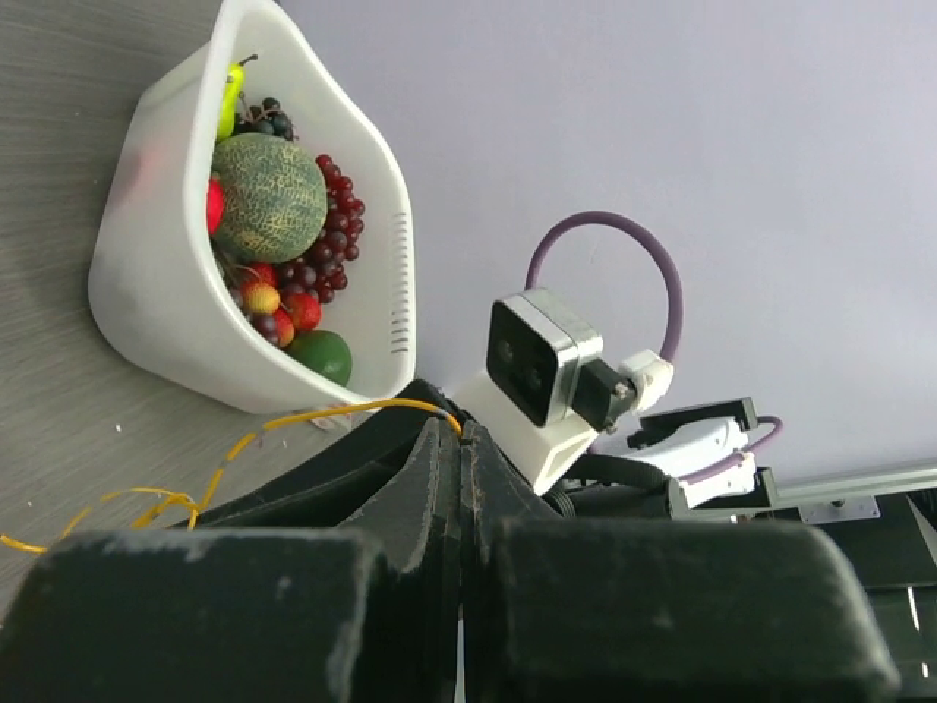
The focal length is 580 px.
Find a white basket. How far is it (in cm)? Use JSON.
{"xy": [164, 308], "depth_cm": 39.0}
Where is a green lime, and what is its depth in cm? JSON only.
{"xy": [319, 350], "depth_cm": 54.1}
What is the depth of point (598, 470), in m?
0.354
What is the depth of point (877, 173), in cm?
73.0
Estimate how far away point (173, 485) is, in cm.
46.3
